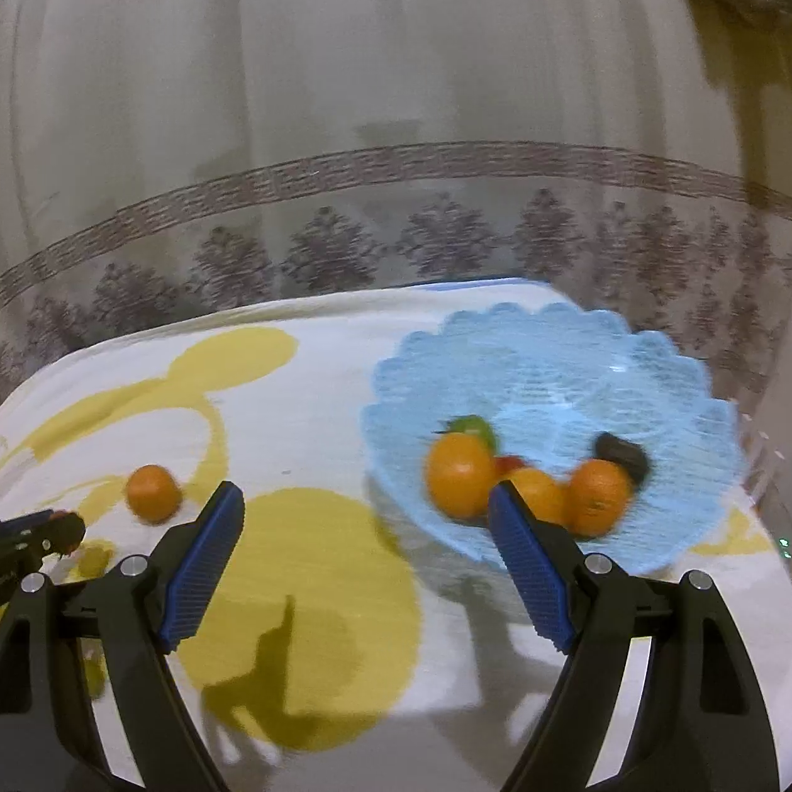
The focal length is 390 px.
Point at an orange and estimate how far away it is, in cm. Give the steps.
Location: (459, 461)
Edges: (424, 475), (495, 475)
Size in the image = 495 - 424 = 71 px
Actual size ≈ 3.4 cm
Depth = focal length * actual size / size in the image = 390 * 3.4 / 71 = 18.7 cm
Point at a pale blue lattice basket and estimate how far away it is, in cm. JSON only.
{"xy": [557, 375], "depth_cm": 26.1}
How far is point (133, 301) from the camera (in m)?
0.521
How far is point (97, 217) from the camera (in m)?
0.441
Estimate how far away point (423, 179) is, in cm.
44.9
